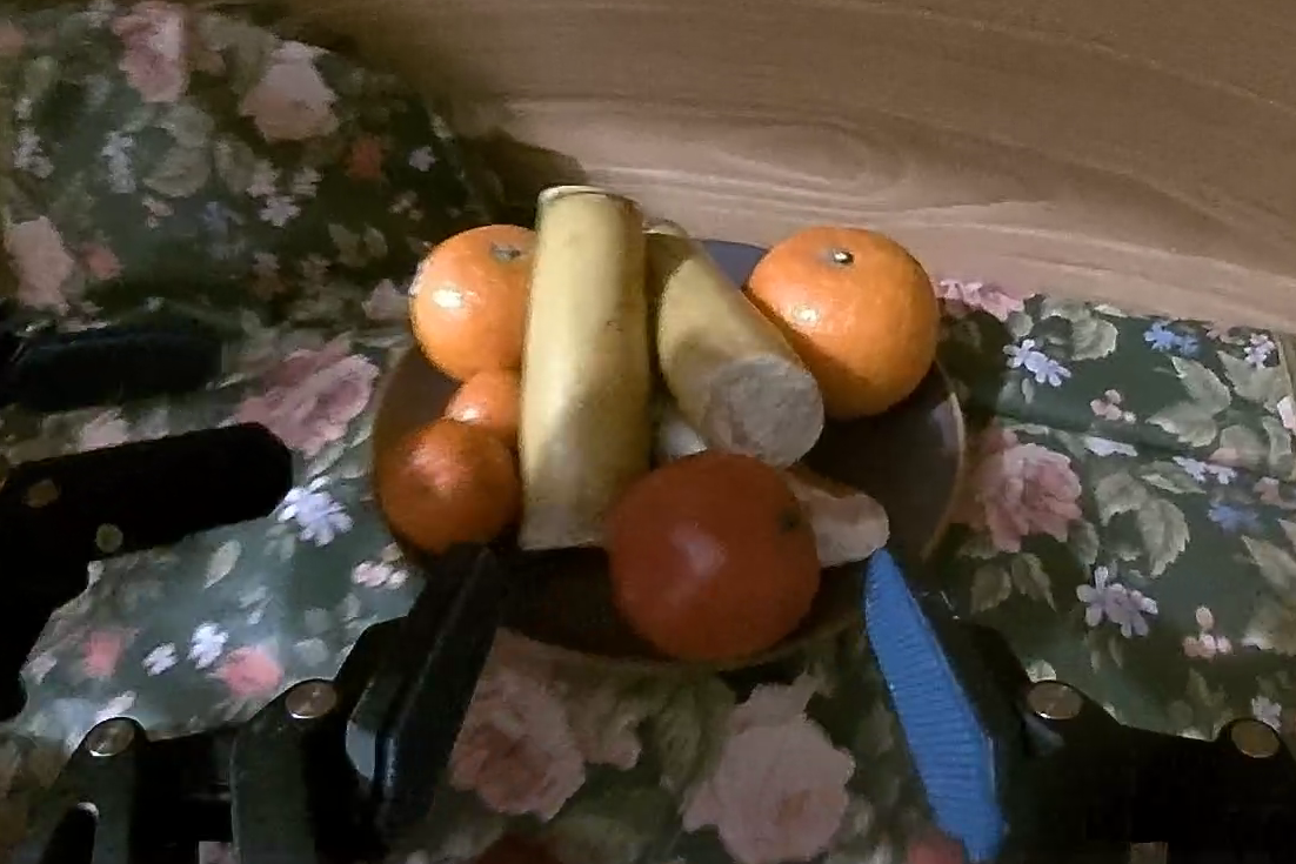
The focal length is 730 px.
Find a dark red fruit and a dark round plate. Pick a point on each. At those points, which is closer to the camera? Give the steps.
Dark red fruit: pixel (714, 555), depth ≈ 15.0 cm
Dark round plate: pixel (921, 449), depth ≈ 22.2 cm
Comparison: 15.0 < 22.2
Closer to the camera: dark red fruit
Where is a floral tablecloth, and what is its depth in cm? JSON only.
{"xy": [1169, 542], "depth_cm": 19.9}
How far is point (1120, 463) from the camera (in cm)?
22.8
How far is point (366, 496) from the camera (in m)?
0.229
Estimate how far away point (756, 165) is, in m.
0.306
